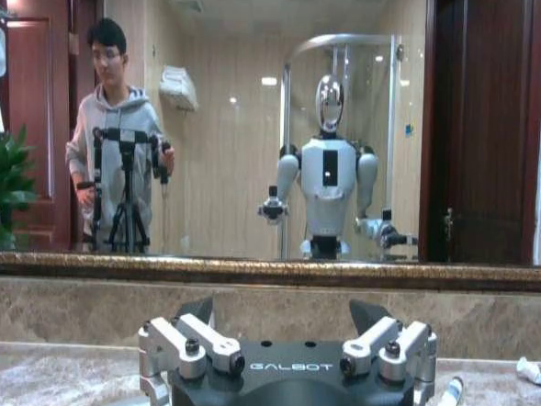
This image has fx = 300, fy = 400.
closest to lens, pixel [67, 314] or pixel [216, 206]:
pixel [67, 314]
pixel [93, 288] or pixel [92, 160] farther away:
pixel [92, 160]
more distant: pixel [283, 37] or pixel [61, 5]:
pixel [283, 37]
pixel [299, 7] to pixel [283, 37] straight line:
0.30 m
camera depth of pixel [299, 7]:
2.74 m
